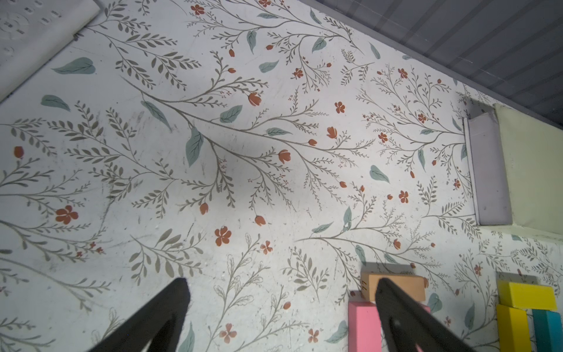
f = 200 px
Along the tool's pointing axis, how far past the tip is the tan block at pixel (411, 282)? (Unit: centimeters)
8.5
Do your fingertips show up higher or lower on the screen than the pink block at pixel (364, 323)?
higher
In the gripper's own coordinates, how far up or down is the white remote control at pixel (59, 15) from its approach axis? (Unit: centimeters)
13.0 up
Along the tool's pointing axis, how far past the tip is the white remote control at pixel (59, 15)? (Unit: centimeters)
16.4
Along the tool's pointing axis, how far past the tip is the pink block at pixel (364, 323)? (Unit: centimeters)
5.1
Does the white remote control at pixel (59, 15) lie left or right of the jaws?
left
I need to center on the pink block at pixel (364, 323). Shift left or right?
right
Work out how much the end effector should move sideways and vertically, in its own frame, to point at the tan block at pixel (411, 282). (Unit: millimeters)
147 to the right / 114 down
